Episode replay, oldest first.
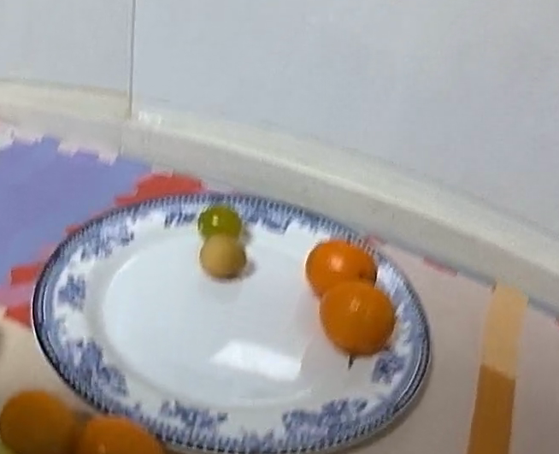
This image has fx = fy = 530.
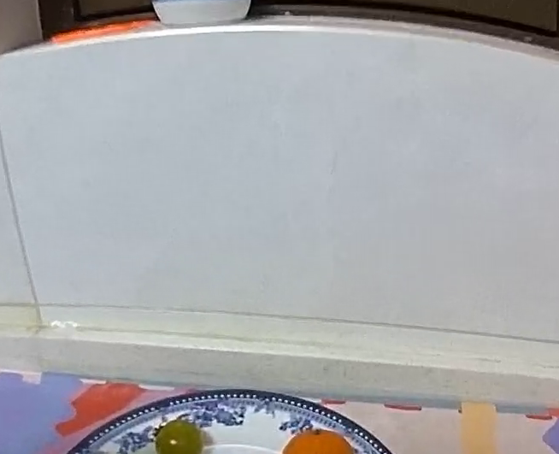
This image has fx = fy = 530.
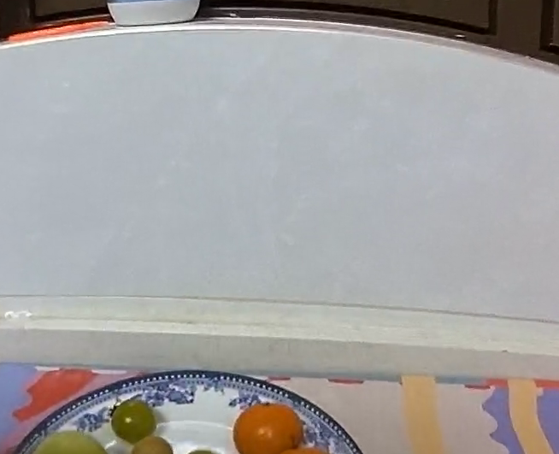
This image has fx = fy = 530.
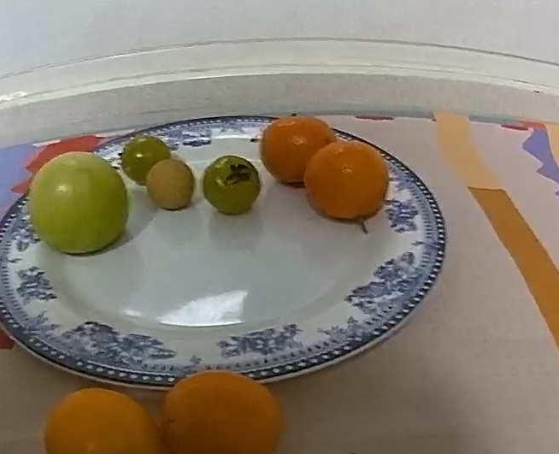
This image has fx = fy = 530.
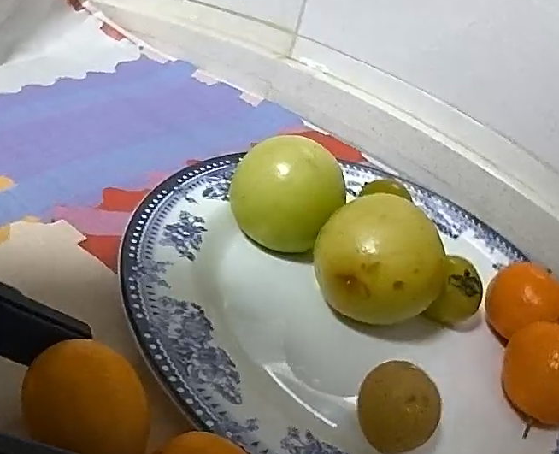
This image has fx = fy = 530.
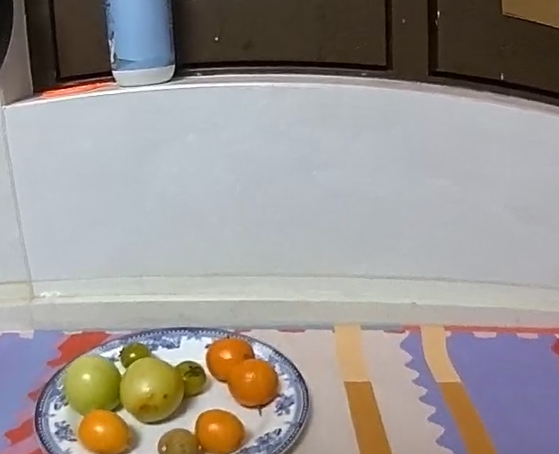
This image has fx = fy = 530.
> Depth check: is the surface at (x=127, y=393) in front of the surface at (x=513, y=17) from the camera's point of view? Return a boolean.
True
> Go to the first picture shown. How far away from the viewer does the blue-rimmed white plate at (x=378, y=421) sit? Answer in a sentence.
The blue-rimmed white plate at (x=378, y=421) appears at a camera distance of 22.3 cm.
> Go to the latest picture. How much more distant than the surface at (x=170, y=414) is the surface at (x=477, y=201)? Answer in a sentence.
Depth-wise, the surface at (x=477, y=201) exceeds the surface at (x=170, y=414) by 12.2 cm.
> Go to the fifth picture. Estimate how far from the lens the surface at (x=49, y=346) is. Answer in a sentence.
The surface at (x=49, y=346) sits 12.7 cm from the camera.
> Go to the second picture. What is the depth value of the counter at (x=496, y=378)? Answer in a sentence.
The distance from the camera to the counter at (x=496, y=378) comes out to 32.7 cm.
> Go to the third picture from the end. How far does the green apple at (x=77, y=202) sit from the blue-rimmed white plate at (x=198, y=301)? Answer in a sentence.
The estimated distance from the green apple at (x=77, y=202) to the blue-rimmed white plate at (x=198, y=301) is 7.3 cm.
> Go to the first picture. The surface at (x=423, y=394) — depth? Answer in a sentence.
In camera coordinates, the surface at (x=423, y=394) has a depth of 26.1 cm.
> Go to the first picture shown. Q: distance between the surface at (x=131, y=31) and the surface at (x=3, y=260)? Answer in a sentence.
The surface at (x=131, y=31) and the surface at (x=3, y=260) sit about 20.8 cm from each other.
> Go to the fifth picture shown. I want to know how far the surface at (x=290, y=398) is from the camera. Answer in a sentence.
The estimated depth of the surface at (x=290, y=398) from the camera is 15.7 cm.
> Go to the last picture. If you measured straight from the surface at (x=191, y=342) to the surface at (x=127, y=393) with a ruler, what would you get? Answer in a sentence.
Taking depth into account, the surface at (x=191, y=342) and the surface at (x=127, y=393) are 12.2 cm apart.
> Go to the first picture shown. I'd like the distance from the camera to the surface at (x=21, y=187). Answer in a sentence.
The image puts the surface at (x=21, y=187) at a depth of 38.5 cm.
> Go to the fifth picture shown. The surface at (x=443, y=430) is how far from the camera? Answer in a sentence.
The camera sees the surface at (x=443, y=430) at a depth of 16.6 cm.
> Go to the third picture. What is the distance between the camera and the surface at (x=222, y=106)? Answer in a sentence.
The camera sees the surface at (x=222, y=106) at a depth of 31.5 cm.
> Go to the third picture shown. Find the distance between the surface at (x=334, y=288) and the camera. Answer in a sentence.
The camera sees the surface at (x=334, y=288) at a depth of 36.2 cm.
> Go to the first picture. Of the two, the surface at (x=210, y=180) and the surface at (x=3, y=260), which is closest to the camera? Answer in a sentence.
Depth-wise, of the surface at (x=210, y=180) and the surface at (x=3, y=260), the nearer is the surface at (x=3, y=260).
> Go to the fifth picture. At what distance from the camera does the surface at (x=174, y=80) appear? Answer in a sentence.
The camera depth at the surface at (x=174, y=80) is 37.3 cm.
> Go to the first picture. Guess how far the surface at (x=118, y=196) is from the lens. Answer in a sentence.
Looking through the camera, the surface at (x=118, y=196) is about 38.6 cm away.
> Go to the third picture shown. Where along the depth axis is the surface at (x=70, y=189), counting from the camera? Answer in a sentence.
The estimated depth of the surface at (x=70, y=189) from the camera is 33.0 cm.
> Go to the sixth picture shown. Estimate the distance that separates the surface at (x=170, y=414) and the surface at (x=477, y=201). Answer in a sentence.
The segment joining the surface at (x=170, y=414) and the surface at (x=477, y=201) has a length of 34.7 cm.
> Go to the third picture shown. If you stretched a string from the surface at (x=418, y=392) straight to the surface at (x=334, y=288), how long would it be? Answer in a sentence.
The surface at (x=334, y=288) lies at a distance from the surface at (x=418, y=392) of about 9.7 cm.
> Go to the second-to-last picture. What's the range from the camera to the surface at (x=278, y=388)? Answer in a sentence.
The depth of the surface at (x=278, y=388) is 15.8 cm.
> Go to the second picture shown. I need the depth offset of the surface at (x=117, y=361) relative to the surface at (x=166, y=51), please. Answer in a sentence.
The surface at (x=117, y=361) is farther from the camera than the surface at (x=166, y=51) by 6.5 cm.
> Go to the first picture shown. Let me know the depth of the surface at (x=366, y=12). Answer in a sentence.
The surface at (x=366, y=12) is at a depth of 32.6 cm.
